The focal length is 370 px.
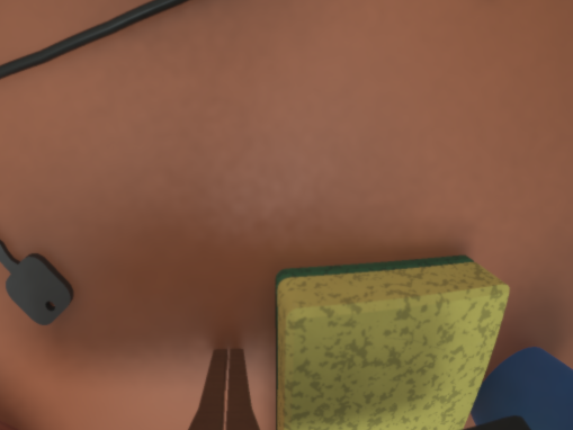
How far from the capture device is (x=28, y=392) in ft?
0.398

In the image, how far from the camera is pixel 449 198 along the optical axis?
0.122 meters

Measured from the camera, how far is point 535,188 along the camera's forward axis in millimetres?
127

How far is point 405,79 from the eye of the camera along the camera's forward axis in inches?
4.28

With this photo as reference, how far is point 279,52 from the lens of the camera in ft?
0.333

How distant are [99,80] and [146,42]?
0.059 feet

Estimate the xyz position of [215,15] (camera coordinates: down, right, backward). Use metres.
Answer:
(-0.058, -0.019, -0.096)

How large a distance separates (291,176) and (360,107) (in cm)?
3.0

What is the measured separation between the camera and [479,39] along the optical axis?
10.8 cm

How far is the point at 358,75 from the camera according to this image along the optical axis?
0.107m

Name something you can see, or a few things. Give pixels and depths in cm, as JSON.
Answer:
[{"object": "key", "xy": [26, 275], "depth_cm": 10.5}, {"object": "sponge", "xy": [381, 351], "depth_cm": 10.1}, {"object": "cup", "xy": [558, 417], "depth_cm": 10.6}]

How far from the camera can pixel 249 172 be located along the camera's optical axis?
0.110 metres

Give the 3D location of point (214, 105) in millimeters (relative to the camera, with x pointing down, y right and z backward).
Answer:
(-32, -20, -103)

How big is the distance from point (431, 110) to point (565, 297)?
123 mm

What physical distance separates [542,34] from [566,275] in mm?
108
